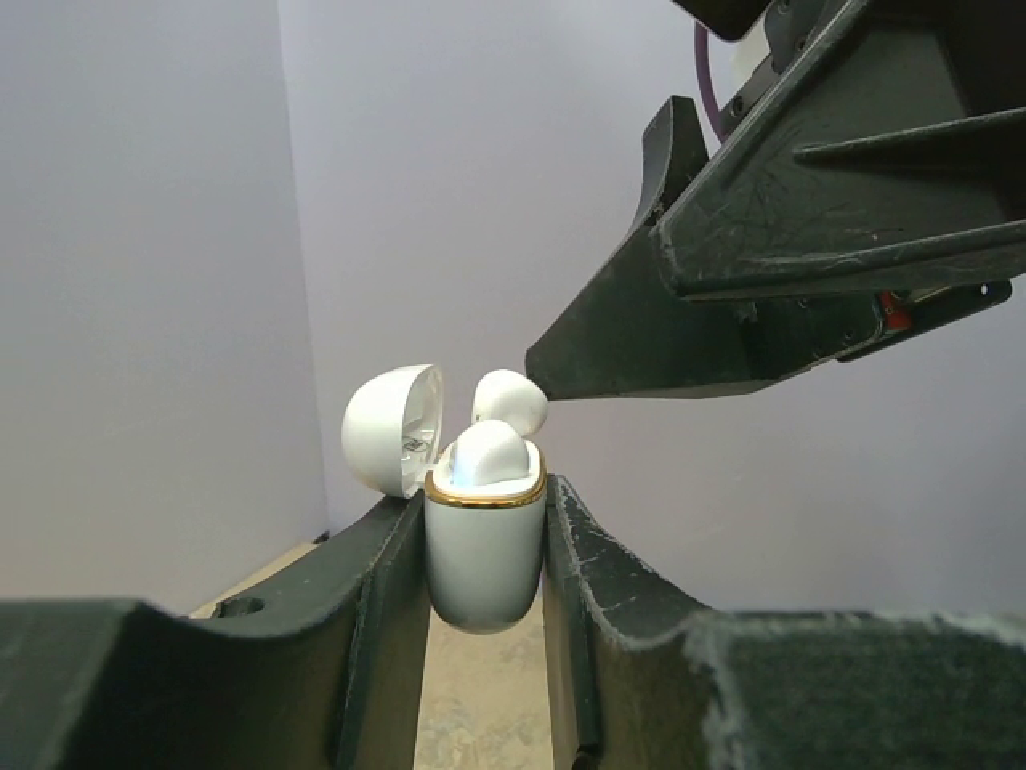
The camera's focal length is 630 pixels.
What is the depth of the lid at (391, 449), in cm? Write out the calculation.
True size: about 2.3 cm
Endpoints: (391, 371), (391, 494)
Apparent size = 494 - 371 = 123 px
Distance from the camera = focal length * true size / apparent size = 630 * 2.3 / 123 = 11.8 cm
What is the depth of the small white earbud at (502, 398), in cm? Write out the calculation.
True size: about 1.8 cm
Endpoints: (475, 391), (546, 411)
Apparent size = sqrt((546 - 475)^2 + (411 - 391)^2) = 74 px
Distance from the camera = focal length * true size / apparent size = 630 * 1.8 / 74 = 15.3 cm
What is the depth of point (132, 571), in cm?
64.7
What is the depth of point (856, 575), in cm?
64.4
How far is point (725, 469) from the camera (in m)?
0.67
